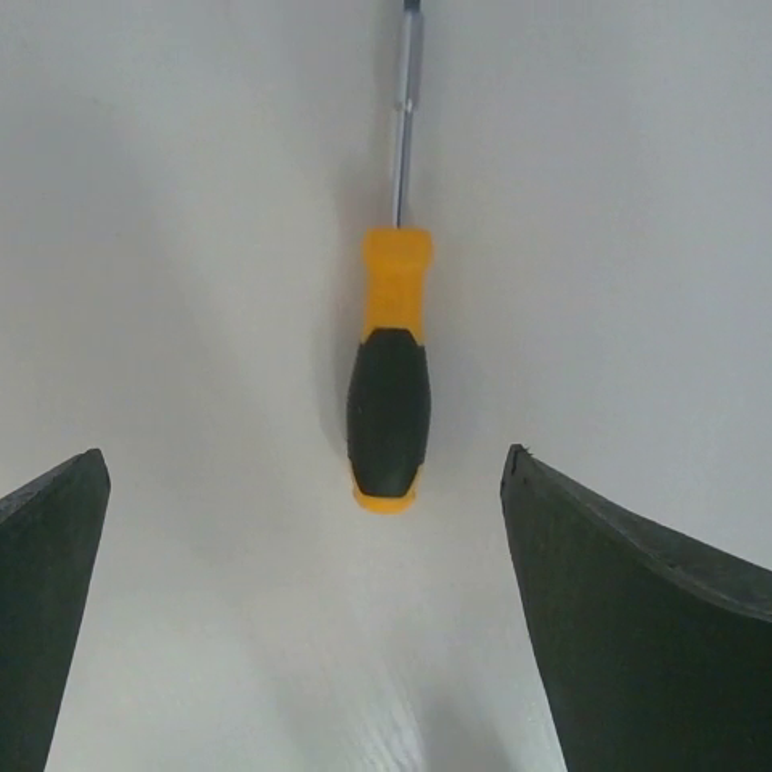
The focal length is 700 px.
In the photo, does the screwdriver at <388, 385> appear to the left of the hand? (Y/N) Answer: N
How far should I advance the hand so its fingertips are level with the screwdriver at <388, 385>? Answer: Estimated 7.8 cm.
